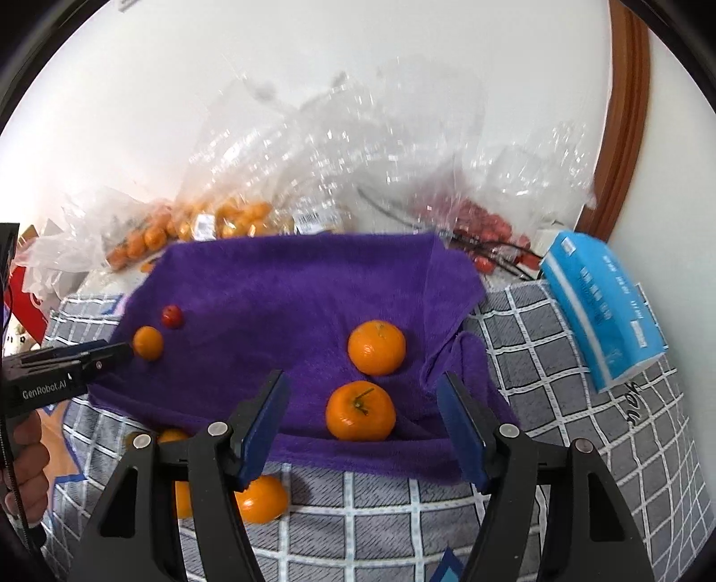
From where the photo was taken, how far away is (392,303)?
0.253 metres

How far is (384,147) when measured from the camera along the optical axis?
9.00 inches

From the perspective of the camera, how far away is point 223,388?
194 millimetres

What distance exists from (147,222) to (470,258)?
0.467m

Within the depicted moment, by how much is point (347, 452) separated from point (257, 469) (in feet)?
0.280

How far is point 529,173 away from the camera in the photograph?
28.3 centimetres

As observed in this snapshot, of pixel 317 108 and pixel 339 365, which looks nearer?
pixel 339 365

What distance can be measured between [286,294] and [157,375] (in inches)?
6.05

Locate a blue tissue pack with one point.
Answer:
[602, 309]

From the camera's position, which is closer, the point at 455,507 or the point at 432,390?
the point at 455,507

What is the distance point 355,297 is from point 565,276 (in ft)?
0.696

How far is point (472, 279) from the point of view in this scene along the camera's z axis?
0.769 ft

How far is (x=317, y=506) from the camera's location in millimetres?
142

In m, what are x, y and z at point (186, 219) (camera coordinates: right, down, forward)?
(-0.270, -0.131, 0.343)

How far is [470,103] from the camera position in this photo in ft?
0.943

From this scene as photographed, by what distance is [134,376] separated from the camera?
0.626 feet

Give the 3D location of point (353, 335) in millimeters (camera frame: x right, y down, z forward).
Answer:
(-7, 22, 200)

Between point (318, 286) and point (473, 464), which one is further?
point (318, 286)
